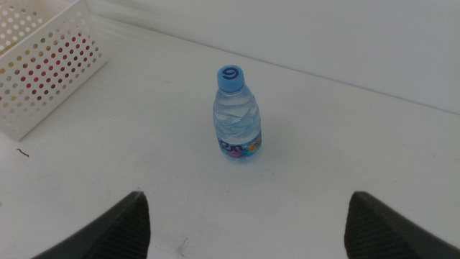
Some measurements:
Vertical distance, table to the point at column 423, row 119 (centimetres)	0.0
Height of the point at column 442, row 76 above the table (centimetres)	5.7
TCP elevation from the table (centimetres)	32.2
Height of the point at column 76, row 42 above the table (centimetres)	8.7
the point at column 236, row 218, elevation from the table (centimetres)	0.0
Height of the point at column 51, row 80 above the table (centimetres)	5.9
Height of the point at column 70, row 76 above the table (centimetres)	3.6
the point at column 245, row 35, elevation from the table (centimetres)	3.3
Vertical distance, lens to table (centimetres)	43.6
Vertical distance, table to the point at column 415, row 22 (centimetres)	13.7
